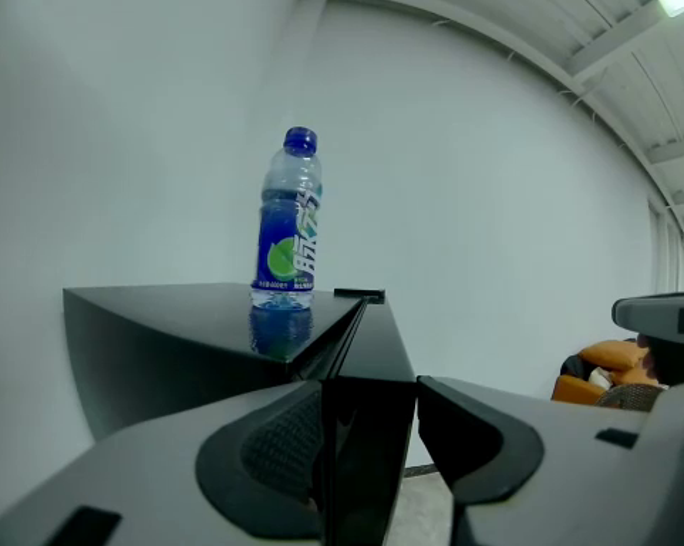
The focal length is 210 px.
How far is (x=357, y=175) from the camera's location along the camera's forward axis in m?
0.807

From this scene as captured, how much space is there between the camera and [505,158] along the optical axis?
83.5 centimetres

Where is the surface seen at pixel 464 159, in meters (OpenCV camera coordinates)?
(0.557, -0.530, 0.827)

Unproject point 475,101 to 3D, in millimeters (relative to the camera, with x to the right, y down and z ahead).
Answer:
(687, -923, 822)

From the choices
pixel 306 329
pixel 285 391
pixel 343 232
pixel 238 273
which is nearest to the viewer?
pixel 285 391

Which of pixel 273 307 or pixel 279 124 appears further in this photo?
pixel 279 124

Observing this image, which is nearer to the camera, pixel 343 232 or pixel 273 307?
pixel 273 307

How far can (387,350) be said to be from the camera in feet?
0.411

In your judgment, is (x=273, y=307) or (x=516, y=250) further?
(x=516, y=250)

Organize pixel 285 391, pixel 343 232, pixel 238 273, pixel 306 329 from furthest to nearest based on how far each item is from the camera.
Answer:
pixel 343 232
pixel 238 273
pixel 306 329
pixel 285 391

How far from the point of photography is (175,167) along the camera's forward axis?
1.296ft

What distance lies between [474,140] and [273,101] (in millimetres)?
931

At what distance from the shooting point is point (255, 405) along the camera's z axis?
0.076 meters

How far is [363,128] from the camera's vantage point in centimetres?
80.1

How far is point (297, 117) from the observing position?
0.779 m

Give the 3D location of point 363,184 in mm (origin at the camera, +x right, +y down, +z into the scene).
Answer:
(80, -354, 809)

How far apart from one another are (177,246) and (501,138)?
142.9 centimetres

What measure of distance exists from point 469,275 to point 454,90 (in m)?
0.972

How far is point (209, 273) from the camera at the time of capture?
613 millimetres

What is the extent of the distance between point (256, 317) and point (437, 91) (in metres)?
1.263

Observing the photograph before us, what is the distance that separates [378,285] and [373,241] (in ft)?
0.573

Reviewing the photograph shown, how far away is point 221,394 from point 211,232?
61.0 cm

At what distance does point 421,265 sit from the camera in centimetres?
83.3
